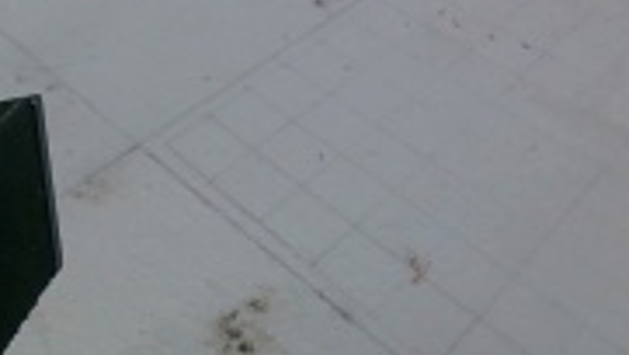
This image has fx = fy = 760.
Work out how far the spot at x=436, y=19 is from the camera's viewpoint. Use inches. Along the camera's viewing axis, the spot at x=436, y=19 is 12.4 inches out.
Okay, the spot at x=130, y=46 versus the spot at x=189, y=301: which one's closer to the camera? In the depth comparison of the spot at x=130, y=46 and the spot at x=189, y=301, the closer one is the spot at x=189, y=301.
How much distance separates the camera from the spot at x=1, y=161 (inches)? The picture puts the spot at x=1, y=161 at a depth of 3.1 inches.
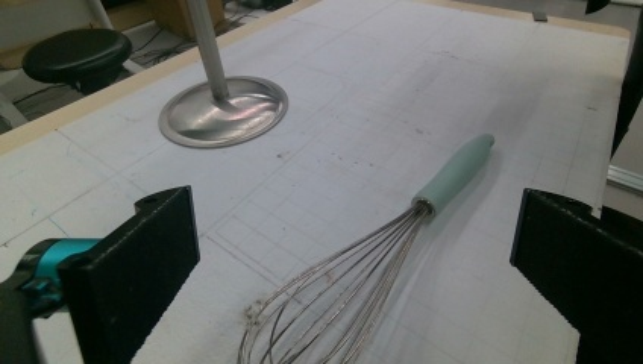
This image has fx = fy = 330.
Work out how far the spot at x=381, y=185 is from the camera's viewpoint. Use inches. Along the camera's viewing axis, the spot at x=381, y=185 is 11.4 inches out.
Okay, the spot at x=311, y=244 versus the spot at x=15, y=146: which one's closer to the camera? In the depth comparison of the spot at x=311, y=244 and the spot at x=15, y=146, the closer one is the spot at x=311, y=244.
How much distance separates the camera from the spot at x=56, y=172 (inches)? The picture puts the spot at x=56, y=172 at a depth of 12.5 inches.
